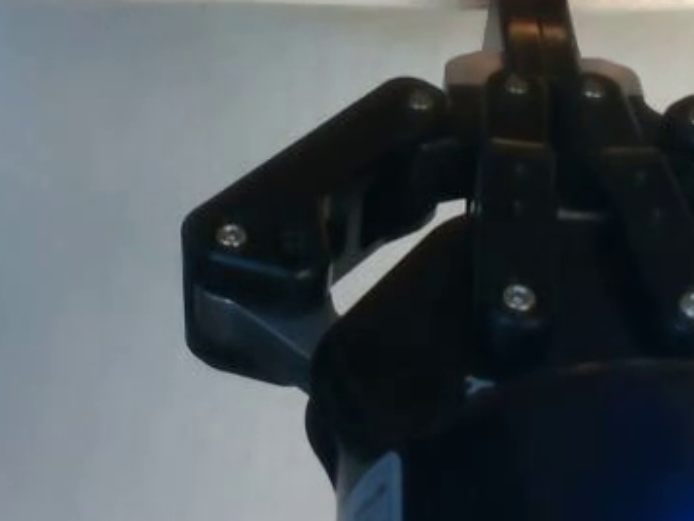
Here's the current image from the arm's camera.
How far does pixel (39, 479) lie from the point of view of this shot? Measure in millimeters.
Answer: about 492 millimeters
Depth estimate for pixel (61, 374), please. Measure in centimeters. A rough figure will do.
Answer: about 47 centimeters
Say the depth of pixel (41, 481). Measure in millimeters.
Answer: about 492 millimeters
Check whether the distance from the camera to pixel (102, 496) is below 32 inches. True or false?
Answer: true
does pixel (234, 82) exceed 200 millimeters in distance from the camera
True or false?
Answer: true
